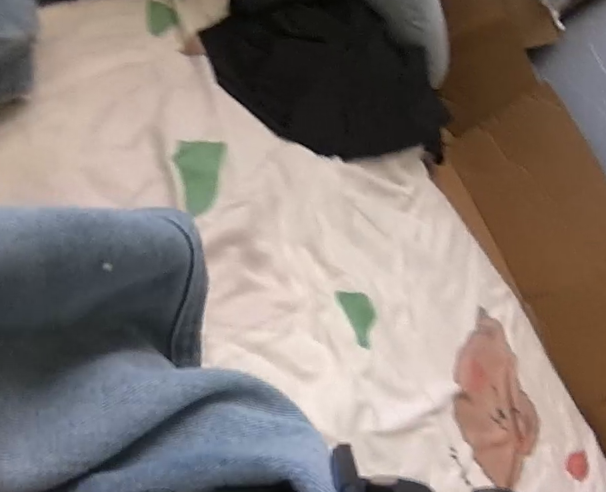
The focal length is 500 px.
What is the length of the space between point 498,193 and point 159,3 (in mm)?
598

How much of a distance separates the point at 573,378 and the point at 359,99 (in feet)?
1.96

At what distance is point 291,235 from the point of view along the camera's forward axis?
0.45 metres

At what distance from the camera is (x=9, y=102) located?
327mm

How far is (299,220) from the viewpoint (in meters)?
0.46

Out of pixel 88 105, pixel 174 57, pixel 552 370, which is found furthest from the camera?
pixel 552 370

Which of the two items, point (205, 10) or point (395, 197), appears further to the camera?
point (395, 197)

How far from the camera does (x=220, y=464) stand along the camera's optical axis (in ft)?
0.31

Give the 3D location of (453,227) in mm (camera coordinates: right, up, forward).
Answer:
(212, 30, 673)

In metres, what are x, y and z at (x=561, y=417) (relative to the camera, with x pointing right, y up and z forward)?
(0.420, -0.261, 0.674)

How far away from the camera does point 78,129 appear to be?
0.35 meters

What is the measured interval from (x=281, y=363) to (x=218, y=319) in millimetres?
63

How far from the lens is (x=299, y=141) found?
1.639 feet

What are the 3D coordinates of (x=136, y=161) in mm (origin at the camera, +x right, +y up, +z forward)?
(-132, 71, 373)

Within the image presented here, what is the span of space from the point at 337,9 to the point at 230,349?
0.41 m

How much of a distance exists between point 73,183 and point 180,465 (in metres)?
0.29

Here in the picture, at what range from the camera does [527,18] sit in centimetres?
65.9

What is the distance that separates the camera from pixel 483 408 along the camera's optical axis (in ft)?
1.75

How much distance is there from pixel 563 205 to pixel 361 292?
17.90 inches

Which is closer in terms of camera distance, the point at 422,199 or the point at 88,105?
the point at 88,105

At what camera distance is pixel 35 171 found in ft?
1.04

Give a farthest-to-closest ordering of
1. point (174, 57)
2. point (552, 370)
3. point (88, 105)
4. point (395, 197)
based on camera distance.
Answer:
point (552, 370) → point (395, 197) → point (174, 57) → point (88, 105)

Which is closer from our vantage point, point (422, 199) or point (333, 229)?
point (333, 229)
